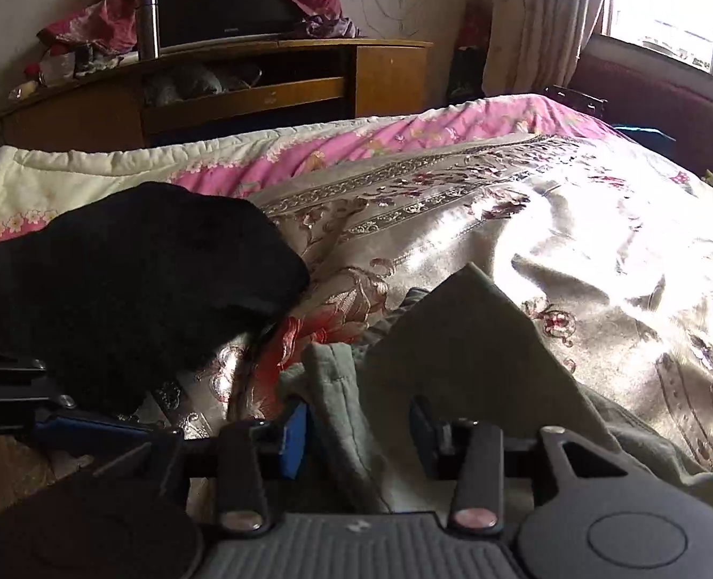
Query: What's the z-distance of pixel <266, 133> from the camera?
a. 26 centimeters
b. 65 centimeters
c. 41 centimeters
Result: b
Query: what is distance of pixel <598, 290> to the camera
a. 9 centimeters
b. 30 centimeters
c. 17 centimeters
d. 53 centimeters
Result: b
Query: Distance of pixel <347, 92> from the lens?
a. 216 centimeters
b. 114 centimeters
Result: b
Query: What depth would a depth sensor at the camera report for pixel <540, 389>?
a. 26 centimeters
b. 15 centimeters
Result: b
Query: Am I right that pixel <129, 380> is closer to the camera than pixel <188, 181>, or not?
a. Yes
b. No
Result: a
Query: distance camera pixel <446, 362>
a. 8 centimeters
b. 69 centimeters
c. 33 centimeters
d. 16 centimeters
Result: d
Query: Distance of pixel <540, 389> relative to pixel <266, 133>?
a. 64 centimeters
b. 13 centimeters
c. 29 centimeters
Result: a
